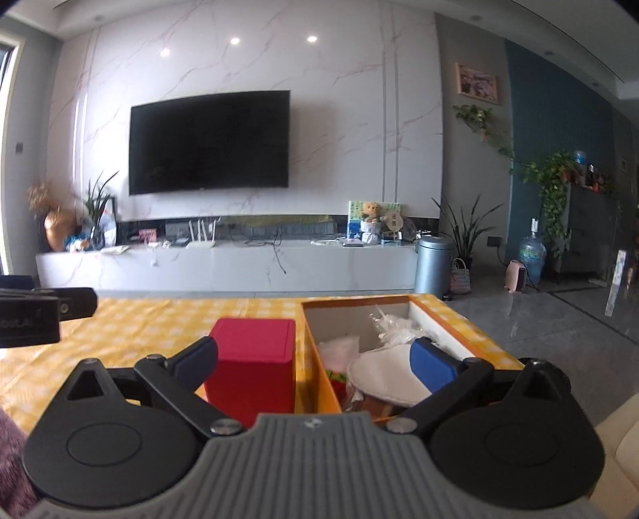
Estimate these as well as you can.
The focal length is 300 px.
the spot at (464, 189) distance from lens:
2.17 m
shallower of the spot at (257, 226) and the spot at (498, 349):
the spot at (498, 349)
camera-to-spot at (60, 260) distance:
1.76 m
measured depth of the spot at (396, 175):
2.09 m
